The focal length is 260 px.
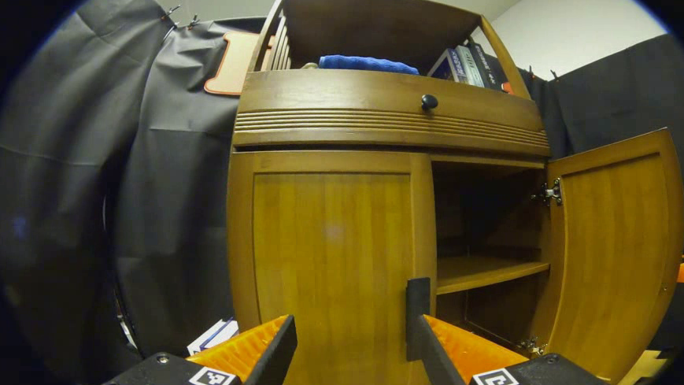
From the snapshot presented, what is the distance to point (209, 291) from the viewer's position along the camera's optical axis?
23.36 inches

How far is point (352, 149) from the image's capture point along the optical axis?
1.066 feet

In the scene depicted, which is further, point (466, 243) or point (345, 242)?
point (466, 243)

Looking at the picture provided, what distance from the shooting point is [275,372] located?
0.09 metres

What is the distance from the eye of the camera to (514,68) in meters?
0.41

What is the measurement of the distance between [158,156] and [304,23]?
0.56 metres

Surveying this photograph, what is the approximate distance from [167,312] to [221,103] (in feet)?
2.24

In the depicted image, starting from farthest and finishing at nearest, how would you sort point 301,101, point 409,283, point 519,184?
1. point 519,184
2. point 301,101
3. point 409,283

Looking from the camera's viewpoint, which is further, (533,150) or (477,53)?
(477,53)

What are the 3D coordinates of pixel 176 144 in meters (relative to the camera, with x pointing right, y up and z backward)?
(-0.435, 0.150, -0.561)

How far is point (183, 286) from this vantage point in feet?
1.78

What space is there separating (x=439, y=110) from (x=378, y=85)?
10.1 centimetres

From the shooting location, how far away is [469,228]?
2.159 feet

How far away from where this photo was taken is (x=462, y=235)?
0.67 meters

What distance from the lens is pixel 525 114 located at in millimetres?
368

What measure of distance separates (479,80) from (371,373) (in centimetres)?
71.0

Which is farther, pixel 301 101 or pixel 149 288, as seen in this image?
pixel 149 288

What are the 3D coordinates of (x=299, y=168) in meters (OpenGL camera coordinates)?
(-0.051, 0.032, -0.307)

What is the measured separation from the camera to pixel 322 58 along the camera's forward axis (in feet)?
1.21

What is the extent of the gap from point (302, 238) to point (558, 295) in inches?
18.12

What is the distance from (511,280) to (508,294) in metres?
0.04

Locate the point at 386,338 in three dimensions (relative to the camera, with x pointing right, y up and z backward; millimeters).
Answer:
(56, -217, -281)

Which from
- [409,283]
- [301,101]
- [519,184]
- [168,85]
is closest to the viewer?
[409,283]
